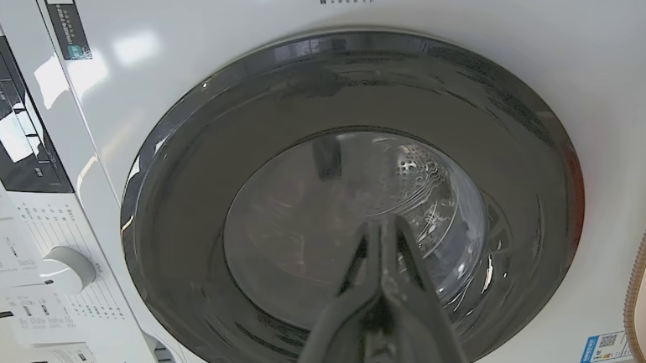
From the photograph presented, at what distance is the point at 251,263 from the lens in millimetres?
472

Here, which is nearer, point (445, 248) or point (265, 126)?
point (265, 126)

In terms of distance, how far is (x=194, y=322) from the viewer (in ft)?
1.533

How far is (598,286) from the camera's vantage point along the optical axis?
501mm

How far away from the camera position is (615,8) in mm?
319

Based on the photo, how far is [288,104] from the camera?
0.345m

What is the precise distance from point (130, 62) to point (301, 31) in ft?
0.491

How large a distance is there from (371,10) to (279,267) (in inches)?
11.97

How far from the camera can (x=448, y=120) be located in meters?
0.347

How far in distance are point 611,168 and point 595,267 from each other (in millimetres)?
151

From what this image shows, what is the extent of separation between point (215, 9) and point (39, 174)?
0.836 ft

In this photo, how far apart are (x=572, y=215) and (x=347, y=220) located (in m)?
0.247

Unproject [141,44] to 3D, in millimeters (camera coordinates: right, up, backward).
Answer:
(-152, 116, -360)

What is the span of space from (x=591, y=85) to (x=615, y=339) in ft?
1.375

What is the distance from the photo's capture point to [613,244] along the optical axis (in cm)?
46.2

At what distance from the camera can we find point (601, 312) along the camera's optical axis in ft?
1.730

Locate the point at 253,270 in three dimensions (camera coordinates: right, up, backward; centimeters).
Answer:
(-7.6, -9.8, -47.7)

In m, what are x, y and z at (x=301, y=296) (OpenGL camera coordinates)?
(-0.025, -0.140, -0.517)

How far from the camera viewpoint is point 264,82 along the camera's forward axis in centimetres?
33.2

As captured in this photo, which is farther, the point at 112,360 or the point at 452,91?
the point at 112,360
